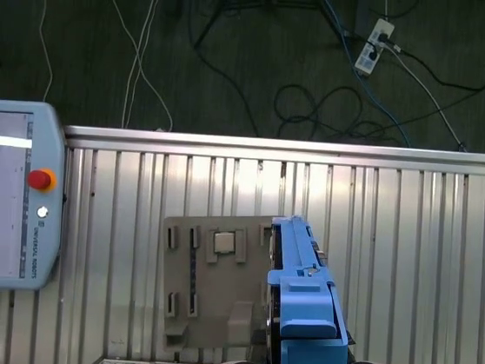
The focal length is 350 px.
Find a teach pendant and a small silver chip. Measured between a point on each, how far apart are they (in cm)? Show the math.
Teach pendant: at (26, 209), depth: about 53.8 cm
Small silver chip: at (223, 241), depth: about 56.4 cm
Offset in the image plane: about 31.3 cm
Depth offset = 56.4 - 53.8 = 2.6 cm
Total distance = sqrt(offset in the image plane^2 + depth offset^2) = sqrt(31.3^2 + 2.6^2) = 31.4 cm
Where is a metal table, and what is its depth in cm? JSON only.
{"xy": [417, 260], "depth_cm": 59.4}
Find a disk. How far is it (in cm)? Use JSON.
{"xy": [300, 287], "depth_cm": 11.6}
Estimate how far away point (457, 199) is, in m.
0.599
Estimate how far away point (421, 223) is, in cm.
59.6
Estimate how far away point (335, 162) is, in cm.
59.2
